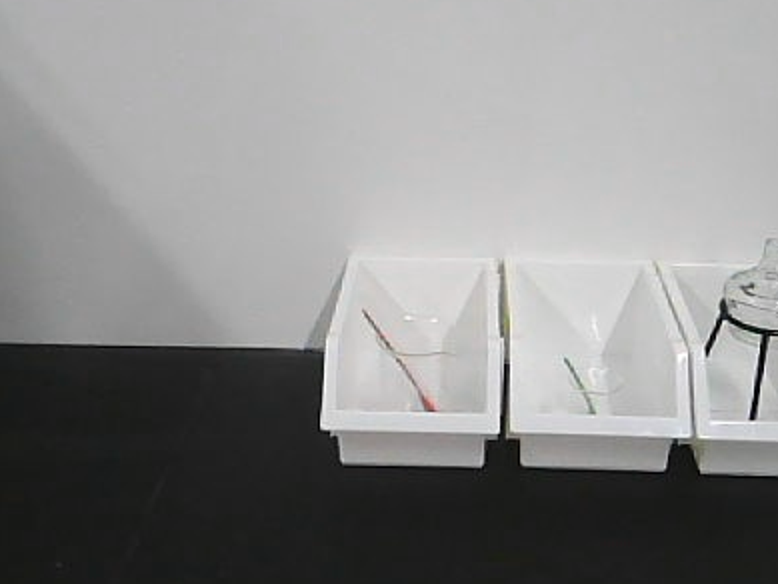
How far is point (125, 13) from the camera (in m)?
0.940
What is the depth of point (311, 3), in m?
0.928
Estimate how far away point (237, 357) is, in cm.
106.1
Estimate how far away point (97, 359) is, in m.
1.069
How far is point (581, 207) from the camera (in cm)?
99.7
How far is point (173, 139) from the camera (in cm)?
98.2
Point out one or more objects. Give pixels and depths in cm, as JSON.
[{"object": "glass beaker in left bin", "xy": [415, 345], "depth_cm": 104.3}, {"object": "small beaker in middle bin", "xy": [587, 397], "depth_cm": 96.7}, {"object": "round-bottom glass flask", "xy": [763, 303], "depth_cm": 92.0}]
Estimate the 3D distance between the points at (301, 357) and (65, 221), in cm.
28.4
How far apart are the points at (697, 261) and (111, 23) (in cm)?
62.6
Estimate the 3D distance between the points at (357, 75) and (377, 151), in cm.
7.8
